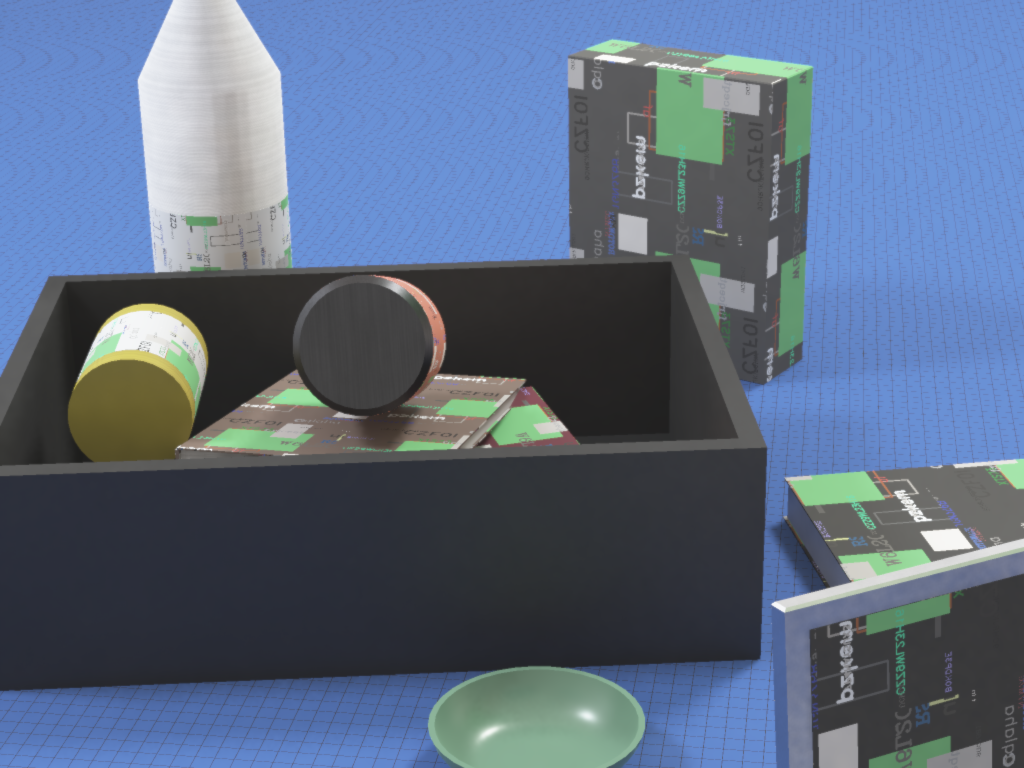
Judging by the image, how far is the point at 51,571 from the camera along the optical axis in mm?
1022

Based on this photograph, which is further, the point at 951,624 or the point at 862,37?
the point at 862,37

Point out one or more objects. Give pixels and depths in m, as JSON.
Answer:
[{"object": "can", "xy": [368, 344], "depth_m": 1.069}, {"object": "bottle", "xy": [139, 386], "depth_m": 1.080}]

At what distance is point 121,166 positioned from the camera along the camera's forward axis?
6.353 feet

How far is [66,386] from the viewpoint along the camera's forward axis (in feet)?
4.12

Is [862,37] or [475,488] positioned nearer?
[475,488]

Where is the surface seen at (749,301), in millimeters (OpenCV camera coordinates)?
(161, -56, 1390)

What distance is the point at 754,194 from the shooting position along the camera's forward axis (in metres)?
1.36

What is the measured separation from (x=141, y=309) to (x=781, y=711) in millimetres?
591

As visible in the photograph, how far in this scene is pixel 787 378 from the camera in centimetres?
141.7

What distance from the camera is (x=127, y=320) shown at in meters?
1.14

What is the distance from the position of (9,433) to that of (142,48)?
1.39 metres

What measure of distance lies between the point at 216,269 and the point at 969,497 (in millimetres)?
479

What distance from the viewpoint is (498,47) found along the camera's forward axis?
236.8 cm

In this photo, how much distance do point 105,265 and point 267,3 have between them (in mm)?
1030

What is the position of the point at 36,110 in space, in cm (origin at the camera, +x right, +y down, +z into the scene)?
(-49.5, -28.5, 213.7)

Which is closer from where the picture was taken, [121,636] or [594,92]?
[121,636]

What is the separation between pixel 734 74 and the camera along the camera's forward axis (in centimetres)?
135.1
